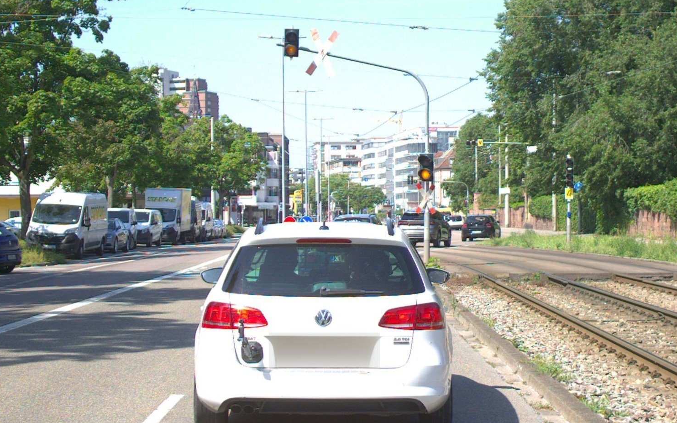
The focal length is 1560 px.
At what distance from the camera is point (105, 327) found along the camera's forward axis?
66.4 feet

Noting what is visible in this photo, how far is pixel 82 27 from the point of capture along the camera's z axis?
63192mm

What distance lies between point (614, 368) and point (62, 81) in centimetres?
5098

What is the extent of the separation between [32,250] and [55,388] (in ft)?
95.6

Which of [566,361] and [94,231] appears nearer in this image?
[566,361]

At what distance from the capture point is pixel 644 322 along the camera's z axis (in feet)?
71.9

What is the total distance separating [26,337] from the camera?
1876cm

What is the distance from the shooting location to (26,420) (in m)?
11.4

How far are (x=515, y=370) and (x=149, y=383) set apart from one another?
3.69m

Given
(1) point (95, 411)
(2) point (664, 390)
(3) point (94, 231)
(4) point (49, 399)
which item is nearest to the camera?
(1) point (95, 411)

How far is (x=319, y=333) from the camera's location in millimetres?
9807

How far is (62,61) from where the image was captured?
209 feet

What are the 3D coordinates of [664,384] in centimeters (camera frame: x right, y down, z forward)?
(294, 155, 1403)

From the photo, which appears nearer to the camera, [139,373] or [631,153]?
[139,373]

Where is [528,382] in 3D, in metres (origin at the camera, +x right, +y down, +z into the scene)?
(1.73, 1.54, 14.19)

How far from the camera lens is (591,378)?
1455 centimetres

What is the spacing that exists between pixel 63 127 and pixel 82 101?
196 inches

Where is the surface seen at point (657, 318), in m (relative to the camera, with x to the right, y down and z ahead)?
(4.68, 1.56, 22.84)

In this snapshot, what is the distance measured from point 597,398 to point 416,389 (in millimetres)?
3505

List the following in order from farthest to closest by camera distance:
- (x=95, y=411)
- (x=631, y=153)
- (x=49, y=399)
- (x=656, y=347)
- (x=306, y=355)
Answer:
1. (x=631, y=153)
2. (x=656, y=347)
3. (x=49, y=399)
4. (x=95, y=411)
5. (x=306, y=355)

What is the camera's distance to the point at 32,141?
62.2 meters

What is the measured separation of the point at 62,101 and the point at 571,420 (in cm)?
4982

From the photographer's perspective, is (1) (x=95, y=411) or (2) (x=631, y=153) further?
(2) (x=631, y=153)
